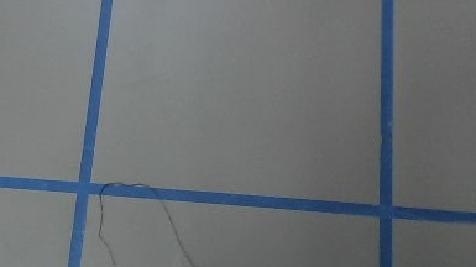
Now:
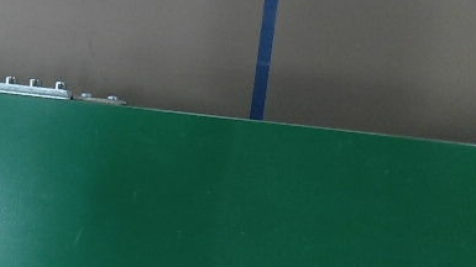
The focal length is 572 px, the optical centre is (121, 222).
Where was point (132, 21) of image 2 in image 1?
out of view
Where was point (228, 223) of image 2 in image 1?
out of view
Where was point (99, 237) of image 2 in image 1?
out of view
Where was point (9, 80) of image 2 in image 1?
out of view
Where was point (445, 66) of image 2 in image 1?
out of view
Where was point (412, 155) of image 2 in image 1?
out of view
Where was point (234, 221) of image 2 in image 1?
out of view
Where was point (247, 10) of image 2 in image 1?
out of view
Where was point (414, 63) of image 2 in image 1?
out of view
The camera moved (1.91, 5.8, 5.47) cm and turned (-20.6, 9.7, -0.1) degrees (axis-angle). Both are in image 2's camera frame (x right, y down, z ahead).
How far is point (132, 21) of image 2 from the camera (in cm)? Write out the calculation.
In image 1: out of view, so can't triangulate
Depth ~ 39.7 cm
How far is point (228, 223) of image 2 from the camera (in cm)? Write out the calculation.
In image 1: out of view, so can't triangulate
Depth ~ 35.3 cm
